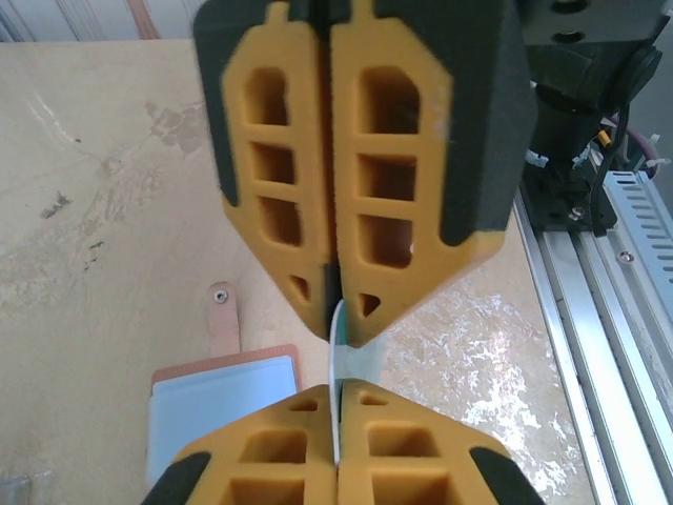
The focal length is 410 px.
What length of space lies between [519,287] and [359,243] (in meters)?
0.29

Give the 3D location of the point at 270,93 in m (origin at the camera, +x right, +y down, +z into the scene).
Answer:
(-0.012, -0.030, 0.078)

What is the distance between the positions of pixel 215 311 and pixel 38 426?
137 millimetres

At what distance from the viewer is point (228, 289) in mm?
328

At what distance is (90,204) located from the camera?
395 millimetres

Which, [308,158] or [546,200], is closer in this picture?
[308,158]

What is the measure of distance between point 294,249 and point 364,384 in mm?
33

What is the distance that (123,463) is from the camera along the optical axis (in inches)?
10.23

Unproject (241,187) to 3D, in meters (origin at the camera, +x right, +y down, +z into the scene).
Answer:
(-0.019, -0.013, 0.084)

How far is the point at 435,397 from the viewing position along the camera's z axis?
276 mm

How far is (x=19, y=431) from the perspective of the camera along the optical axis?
274mm

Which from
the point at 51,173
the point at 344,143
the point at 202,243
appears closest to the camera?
the point at 344,143

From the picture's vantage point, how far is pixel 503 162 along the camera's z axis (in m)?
0.06

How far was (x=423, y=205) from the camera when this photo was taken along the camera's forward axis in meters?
0.07

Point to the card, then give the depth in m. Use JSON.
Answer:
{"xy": [342, 334], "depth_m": 0.086}

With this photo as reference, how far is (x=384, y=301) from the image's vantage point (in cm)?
7.8

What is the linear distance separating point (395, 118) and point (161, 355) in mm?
284

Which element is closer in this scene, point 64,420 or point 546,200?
point 64,420

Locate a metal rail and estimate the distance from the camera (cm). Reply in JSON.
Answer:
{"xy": [605, 316], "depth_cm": 30.7}
